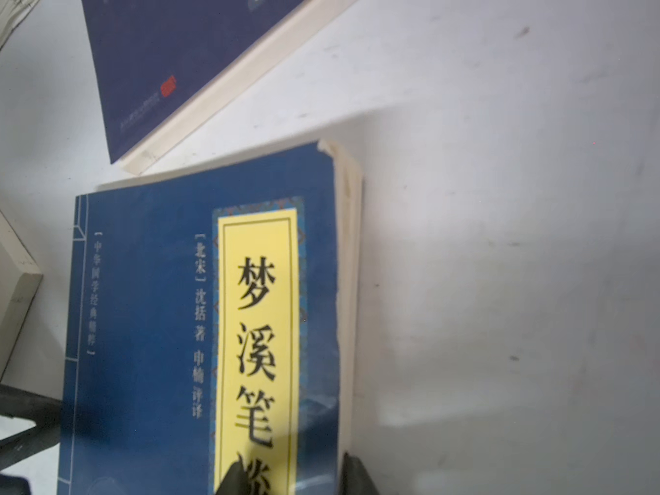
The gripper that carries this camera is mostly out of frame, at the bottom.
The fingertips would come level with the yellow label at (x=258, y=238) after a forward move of 3 cm.
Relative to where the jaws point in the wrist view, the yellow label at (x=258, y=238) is 6 cm up.
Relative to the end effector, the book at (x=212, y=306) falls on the left.
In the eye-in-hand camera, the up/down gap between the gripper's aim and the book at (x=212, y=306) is 4 cm up.
